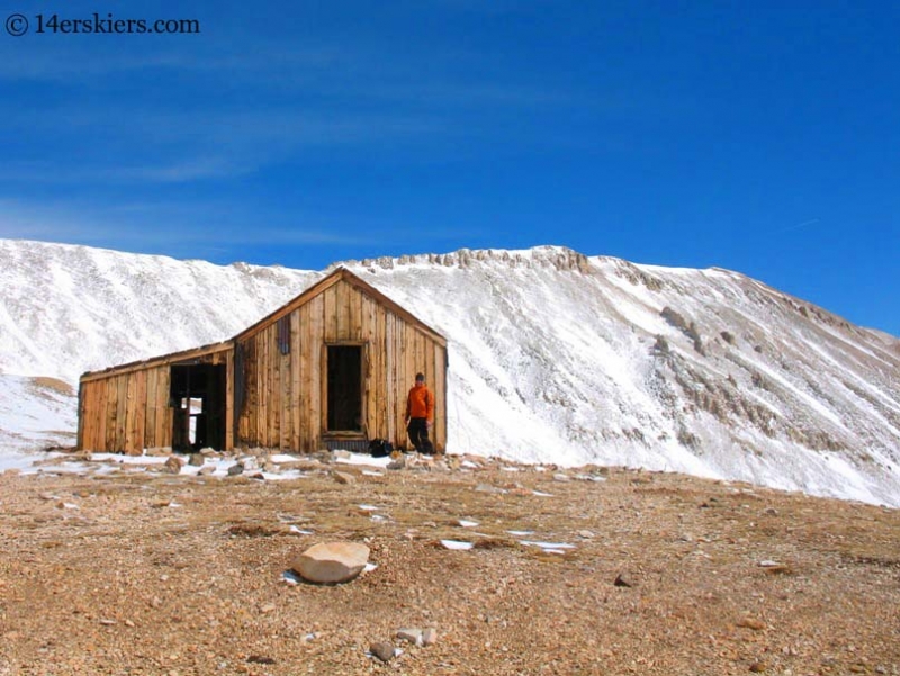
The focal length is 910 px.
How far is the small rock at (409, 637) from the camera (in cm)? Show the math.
Endpoints: (396, 633), (423, 638)
Real size ≈ 18.1 cm
Size in pixels = √((423 − 396)² + (638 − 633)²) = 27 px
Distance = focal length × real size ÷ size in pixels = 910 × 18.1 ÷ 27 = 610.0 cm
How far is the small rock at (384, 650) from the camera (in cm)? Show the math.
Endpoints: (369, 651), (396, 651)
Real size ≈ 17.0 cm
Size in pixels = 396 − 369 = 27 px
Distance = focal length × real size ÷ size in pixels = 910 × 17.0 ÷ 27 = 573.0 cm
